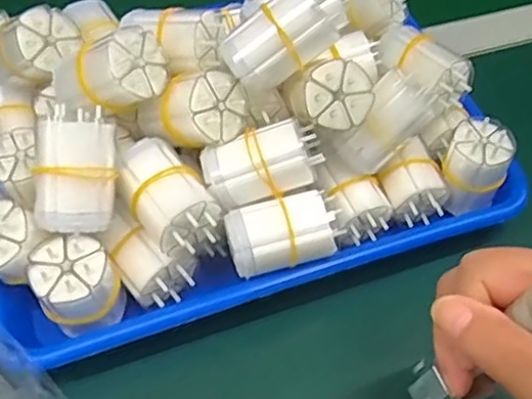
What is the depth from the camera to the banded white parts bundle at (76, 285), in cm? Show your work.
Edge pixels: (52, 236), (101, 327)
Real size parallel to the image plane ≈ 5.4 cm
Apparent size = √((101 - 52)² + (327 - 236)²) = 103 px
Focal length ≈ 660 px
Distance = focal length × real size / apparent size = 660 × 5.4 / 103 = 34.6 cm
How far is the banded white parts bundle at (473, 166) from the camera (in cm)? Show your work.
Edge pixels: (494, 120), (452, 215)
Real size parallel to the image plane ≈ 6.6 cm
Apparent size = √((494 - 452)² + (215 - 120)²) = 104 px
Distance = focal length × real size / apparent size = 660 × 6.6 / 104 = 41.9 cm
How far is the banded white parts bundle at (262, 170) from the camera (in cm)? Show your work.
Edge pixels: (203, 179), (318, 142)
Real size parallel to the image plane ≈ 6.7 cm
Apparent size = √((318 - 203)² + (179 - 142)²) = 121 px
Distance = focal length × real size / apparent size = 660 × 6.7 / 121 = 36.5 cm
